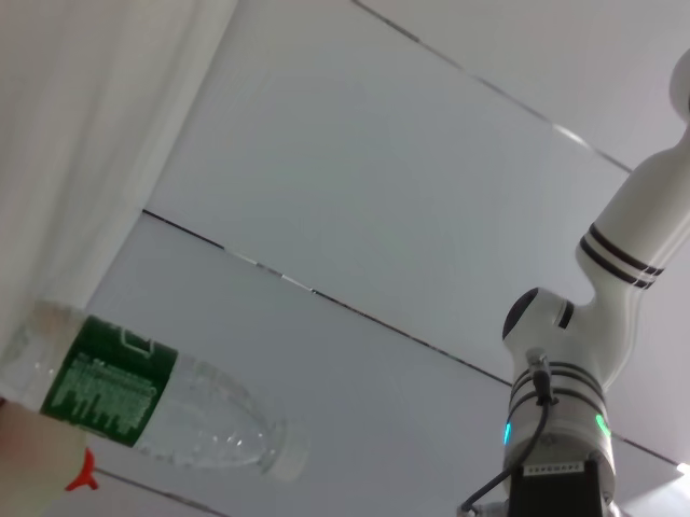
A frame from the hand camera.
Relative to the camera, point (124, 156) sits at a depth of 16.6 inches.
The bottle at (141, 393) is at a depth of 14.0 inches.
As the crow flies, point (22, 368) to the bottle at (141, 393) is 2.4 inches.
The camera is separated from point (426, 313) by 40.7 inches.
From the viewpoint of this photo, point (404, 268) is 38.9 inches away.
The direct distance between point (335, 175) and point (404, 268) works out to 7.3 inches.
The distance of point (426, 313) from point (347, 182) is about 10.3 inches.
